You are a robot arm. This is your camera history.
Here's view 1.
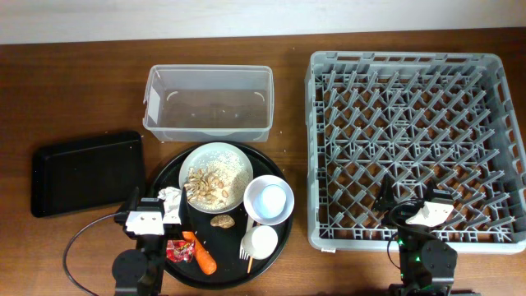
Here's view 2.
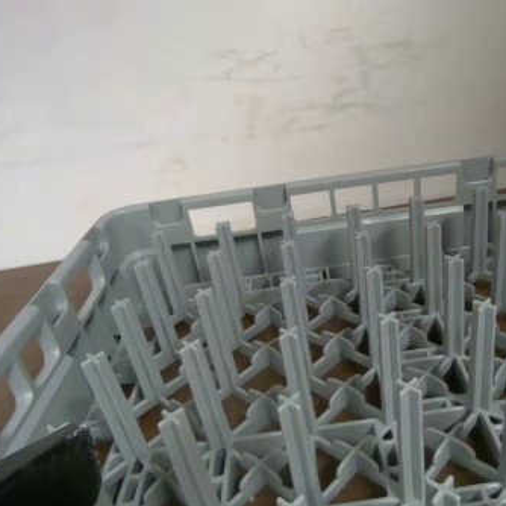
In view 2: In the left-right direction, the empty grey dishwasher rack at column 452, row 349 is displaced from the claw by 8.9 cm to the right.
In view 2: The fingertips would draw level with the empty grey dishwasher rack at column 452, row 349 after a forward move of 22.6 cm.
